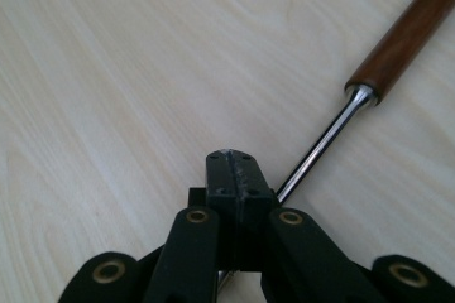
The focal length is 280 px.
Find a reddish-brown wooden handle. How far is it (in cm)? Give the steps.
Pixel: (378, 72)
Edge pixels: (387, 33), (415, 55)
Apparent size = sqrt((415 - 387)^2 + (55 - 33)^2) = 36 px
Physical size ≈ 1.7 cm
Depth = focal length * physical size / apparent size = 280 * 1.7 / 36 = 13.2 cm
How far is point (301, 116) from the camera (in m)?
0.136
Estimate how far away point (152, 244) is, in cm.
12.6
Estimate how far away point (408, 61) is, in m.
0.129
